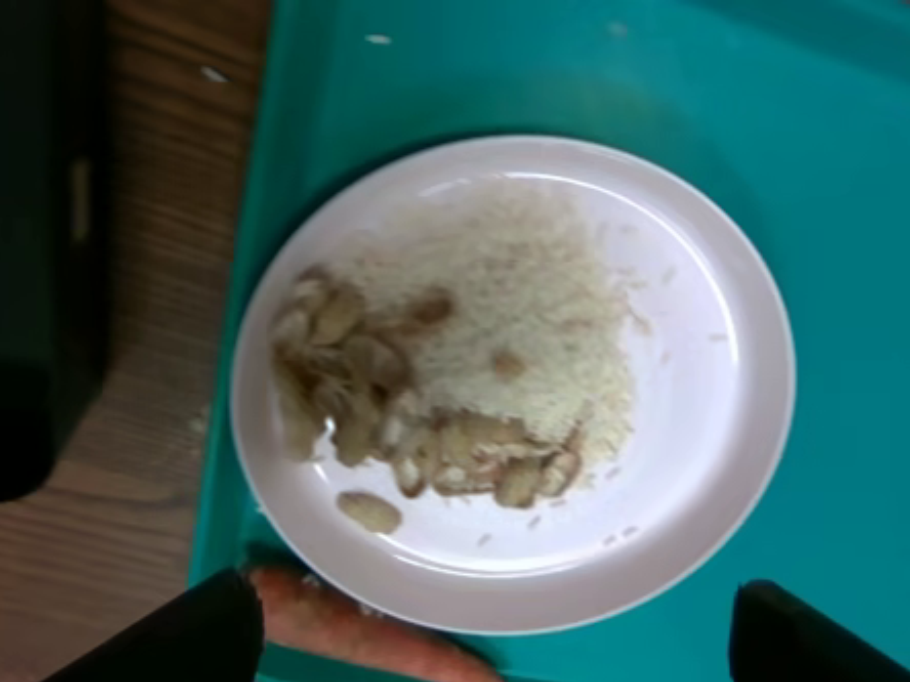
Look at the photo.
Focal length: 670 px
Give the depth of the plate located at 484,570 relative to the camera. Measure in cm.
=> It's 26.9 centimetres away.
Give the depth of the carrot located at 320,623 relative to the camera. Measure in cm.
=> It's 25.7 centimetres away.
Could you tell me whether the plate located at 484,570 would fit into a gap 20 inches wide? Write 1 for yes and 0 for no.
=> 1
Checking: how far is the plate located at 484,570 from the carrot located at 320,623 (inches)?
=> 2.6 inches or so.
